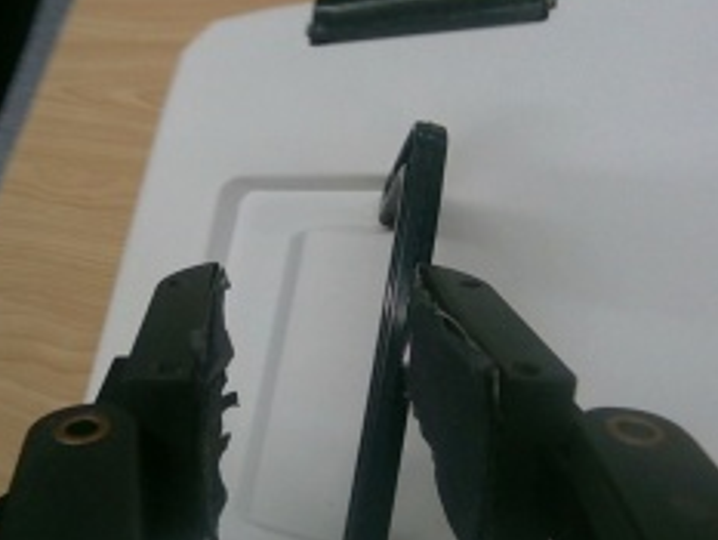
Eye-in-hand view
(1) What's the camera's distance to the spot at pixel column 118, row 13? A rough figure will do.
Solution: about 18 inches
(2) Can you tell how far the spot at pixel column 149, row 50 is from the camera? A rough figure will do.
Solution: about 17 inches
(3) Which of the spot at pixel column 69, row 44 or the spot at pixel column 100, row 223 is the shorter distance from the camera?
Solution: the spot at pixel column 100, row 223
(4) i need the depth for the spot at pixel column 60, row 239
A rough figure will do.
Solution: about 16 inches
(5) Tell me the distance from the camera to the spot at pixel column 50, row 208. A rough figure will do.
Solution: about 17 inches
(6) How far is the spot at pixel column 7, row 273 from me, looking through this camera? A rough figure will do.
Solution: about 17 inches
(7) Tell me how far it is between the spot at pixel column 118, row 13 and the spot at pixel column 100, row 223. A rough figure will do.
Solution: about 6 inches
